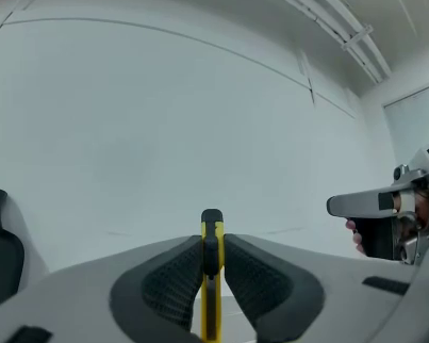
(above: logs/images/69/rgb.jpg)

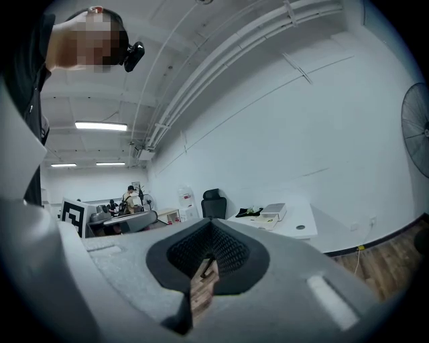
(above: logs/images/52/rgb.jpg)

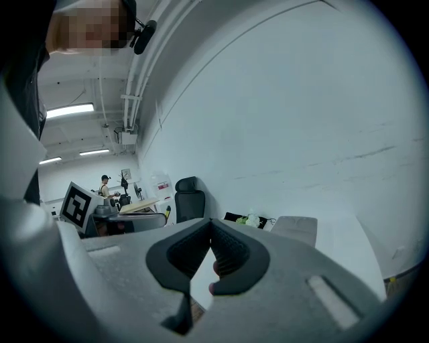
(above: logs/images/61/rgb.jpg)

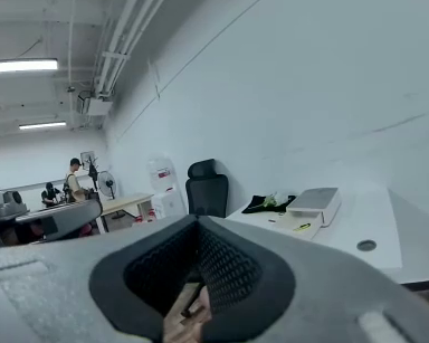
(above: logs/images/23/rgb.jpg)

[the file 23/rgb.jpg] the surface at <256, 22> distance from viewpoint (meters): 0.880
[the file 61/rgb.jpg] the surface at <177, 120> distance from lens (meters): 1.151
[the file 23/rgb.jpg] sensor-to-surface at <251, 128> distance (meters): 1.192
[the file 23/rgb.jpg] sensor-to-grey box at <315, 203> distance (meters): 0.740
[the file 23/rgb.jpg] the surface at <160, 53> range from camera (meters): 1.719
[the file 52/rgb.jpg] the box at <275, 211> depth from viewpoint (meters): 0.800
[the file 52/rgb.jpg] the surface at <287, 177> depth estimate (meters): 0.972
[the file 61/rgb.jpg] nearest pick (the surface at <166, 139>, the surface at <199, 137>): surface at <199, 137>
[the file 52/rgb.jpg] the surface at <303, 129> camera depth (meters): 0.822
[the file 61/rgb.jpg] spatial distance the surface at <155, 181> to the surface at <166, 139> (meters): 0.676
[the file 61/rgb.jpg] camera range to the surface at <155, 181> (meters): 1.476
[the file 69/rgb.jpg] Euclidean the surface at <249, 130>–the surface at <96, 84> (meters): 0.777
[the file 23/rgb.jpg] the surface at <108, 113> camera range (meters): 3.906
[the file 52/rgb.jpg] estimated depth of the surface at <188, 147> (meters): 2.190
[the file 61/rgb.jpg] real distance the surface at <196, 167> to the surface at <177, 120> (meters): 0.674
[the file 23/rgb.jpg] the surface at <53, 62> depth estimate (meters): 1.300
